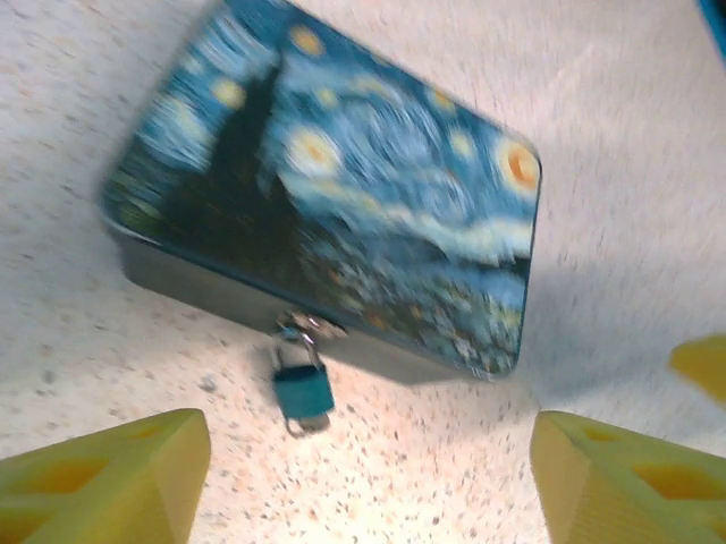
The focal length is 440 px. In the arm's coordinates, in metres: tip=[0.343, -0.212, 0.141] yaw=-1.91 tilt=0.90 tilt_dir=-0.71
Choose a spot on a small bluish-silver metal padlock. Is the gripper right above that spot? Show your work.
Small bluish-silver metal padlock: pixel (303, 391)
Where the gripper would land: (252, 430)
Error right in the picture ≈ 0.016 m
Error up in the picture ≈ 0.016 m
Picture right, in the arm's axes = (cos(yaw), sin(yaw)) = (cos(-1.91), sin(-1.91)) = (-0.333, -0.943)
Picture up, in the arm's axes = (-sin(yaw), cos(yaw)) = (0.943, -0.333)
Move = error right * picture right + error up * picture up = 0.016 * (-0.333, -0.943) + 0.016 * (0.943, -0.333) = (0.010, -0.020) m
Target = tip + move = (0.343, -0.212) + (0.010, -0.020) = (0.353, -0.232) m
Distance to move = sqrt(0.010^2 + (-0.020)^2) = 0.022 m
Lined up (within 0.02 m)? 0.022 >= 0.02, so no
